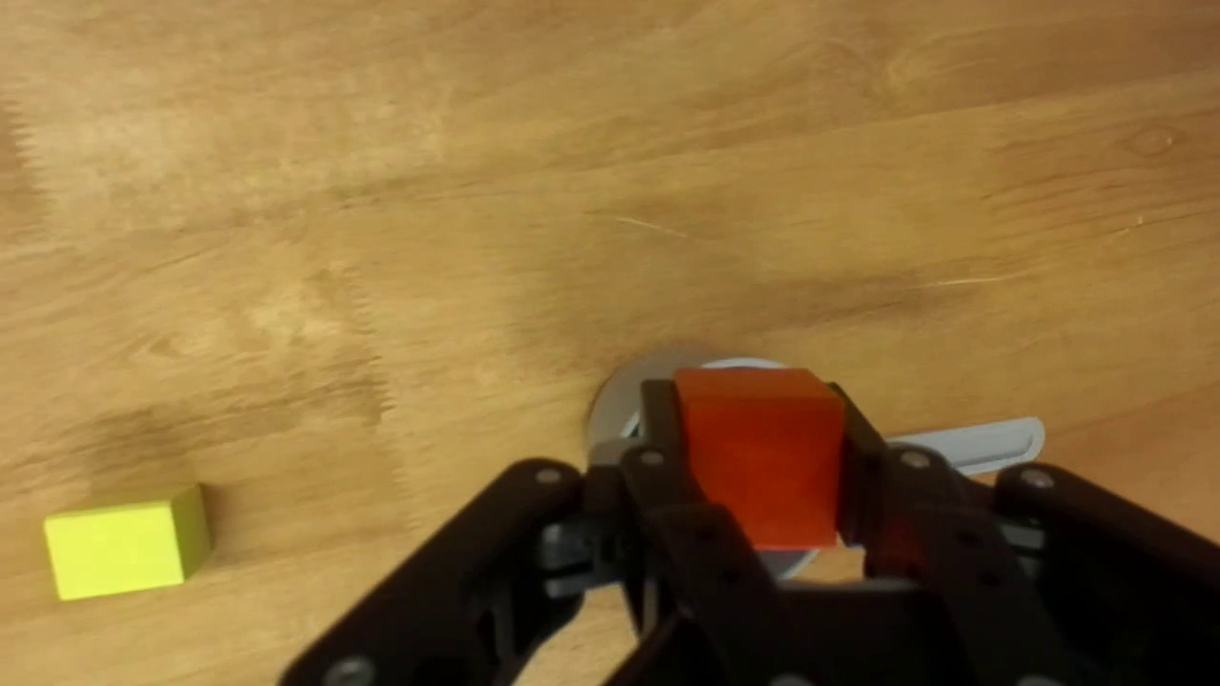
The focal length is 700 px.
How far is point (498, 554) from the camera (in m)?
0.10
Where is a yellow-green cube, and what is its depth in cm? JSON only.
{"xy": [129, 544], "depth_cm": 21.4}
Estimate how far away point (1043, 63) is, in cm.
29.6
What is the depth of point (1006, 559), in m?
0.09
